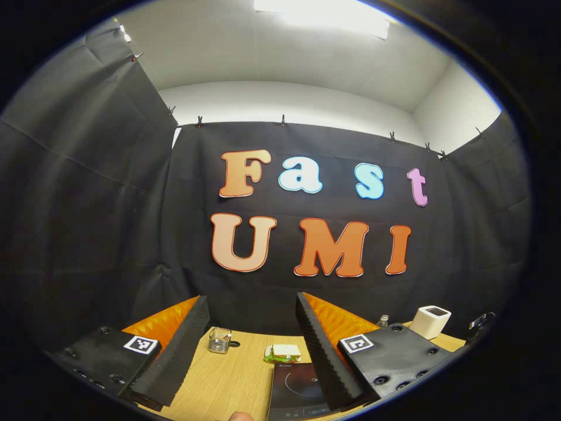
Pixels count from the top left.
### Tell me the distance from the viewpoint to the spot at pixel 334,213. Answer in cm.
86.3

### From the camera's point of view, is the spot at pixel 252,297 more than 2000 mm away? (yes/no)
No.

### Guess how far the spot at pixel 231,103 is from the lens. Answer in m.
2.174

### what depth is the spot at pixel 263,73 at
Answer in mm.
2165

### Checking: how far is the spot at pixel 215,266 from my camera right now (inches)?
31.4

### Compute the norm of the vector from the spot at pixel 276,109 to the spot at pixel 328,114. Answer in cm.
69.6

